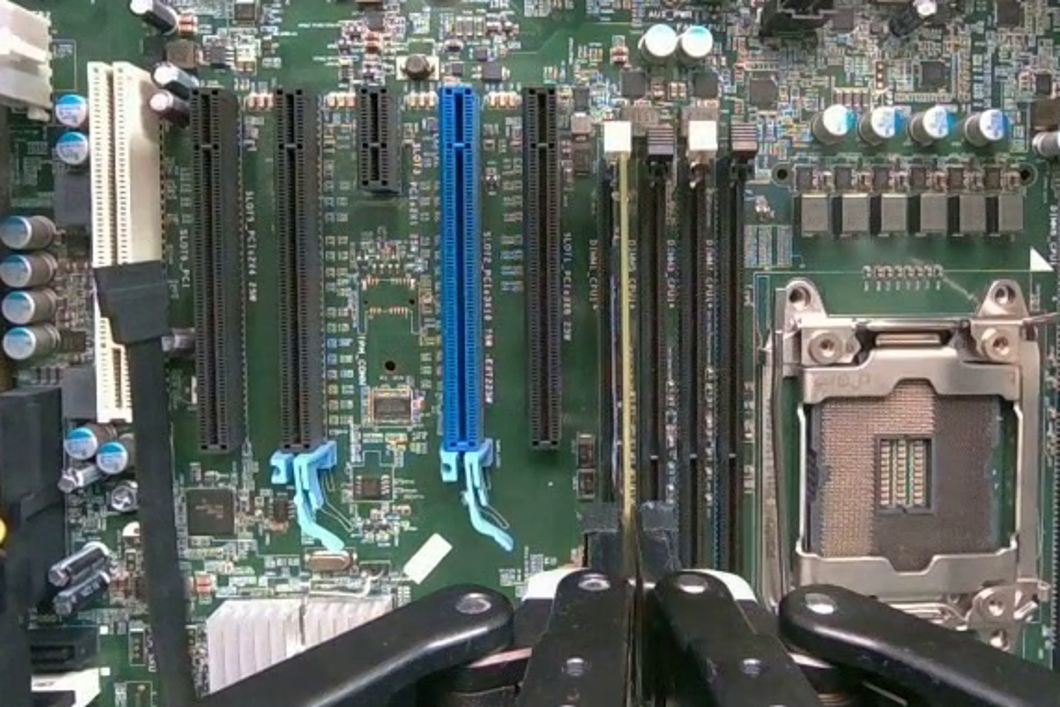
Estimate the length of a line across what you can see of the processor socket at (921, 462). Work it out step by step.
Real size ≈ 6.6 cm
Edges: (799, 467), (1039, 458)
Apparent size = √((1039 − 799)² + (467 − 458)²) = 240 px
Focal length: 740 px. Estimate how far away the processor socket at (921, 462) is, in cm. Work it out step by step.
Depth = focal length × real size ÷ apparent size = 740 × 6.6 ÷ 240 = 20.4 cm
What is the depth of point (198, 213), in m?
0.180
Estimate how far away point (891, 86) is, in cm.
19.3
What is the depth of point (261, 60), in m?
0.186
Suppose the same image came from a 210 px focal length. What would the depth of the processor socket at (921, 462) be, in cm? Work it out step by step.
Depth = focal length × real size ÷ apparent size = 210 × 6.6 ÷ 240 = 5.8 cm
